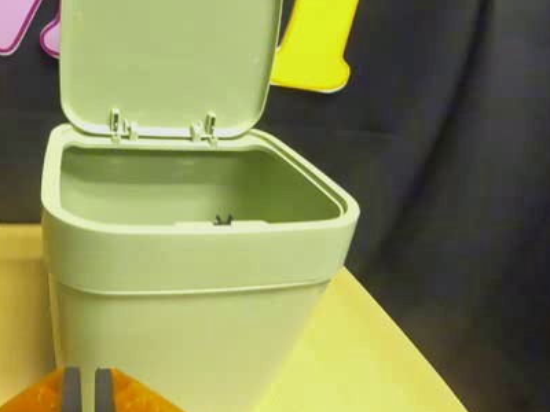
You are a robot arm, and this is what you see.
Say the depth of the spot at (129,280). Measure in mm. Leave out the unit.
209

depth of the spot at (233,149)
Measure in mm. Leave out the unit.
405

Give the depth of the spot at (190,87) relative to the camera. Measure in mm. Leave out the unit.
376

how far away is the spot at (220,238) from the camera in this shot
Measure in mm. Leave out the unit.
217

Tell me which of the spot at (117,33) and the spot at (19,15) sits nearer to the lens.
spot at (117,33)

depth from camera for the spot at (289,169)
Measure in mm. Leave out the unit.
358

